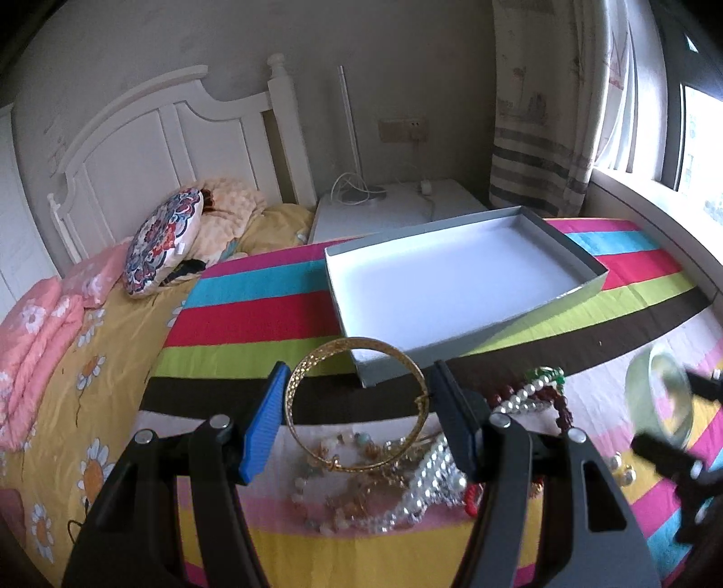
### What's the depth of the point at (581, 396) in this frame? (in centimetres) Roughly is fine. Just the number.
16

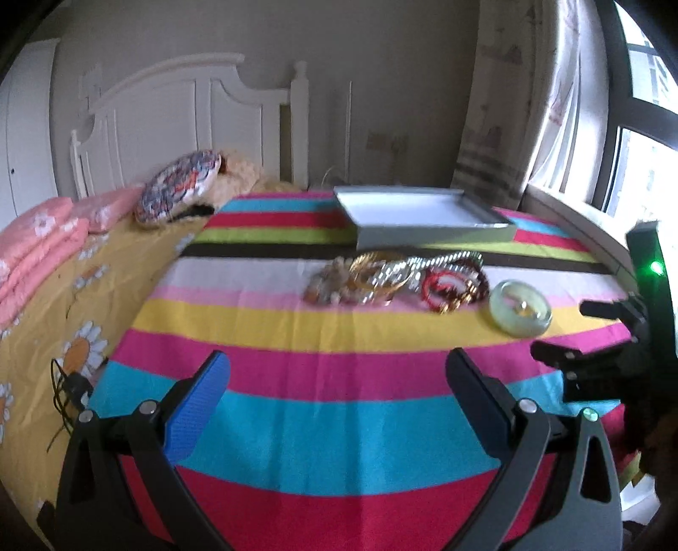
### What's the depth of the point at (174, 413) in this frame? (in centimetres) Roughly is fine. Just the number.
6

